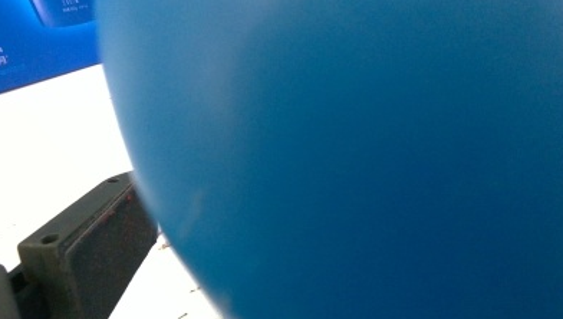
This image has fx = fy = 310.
> From where this photo was taken, how far away is point (66, 92), in mm? Return JSON.
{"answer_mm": 300}
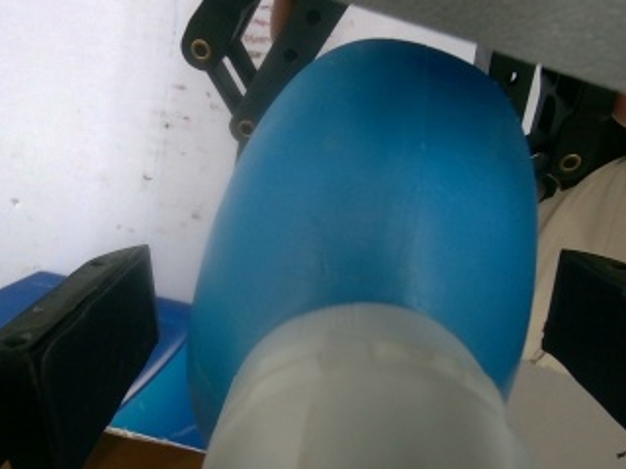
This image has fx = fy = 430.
> From where this photo was taken, how far away is point (595, 200), in mm? Return JSON.
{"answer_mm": 462}
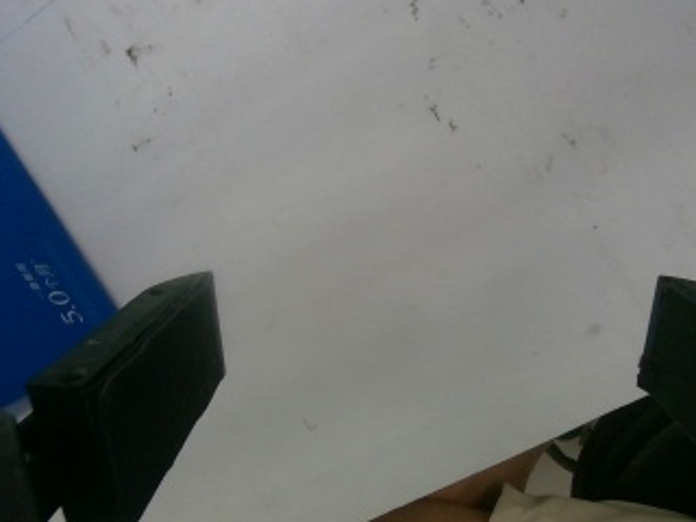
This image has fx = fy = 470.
> From where this photo was taken, how far away is point (636, 331), in mm? Return JSON.
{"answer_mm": 207}
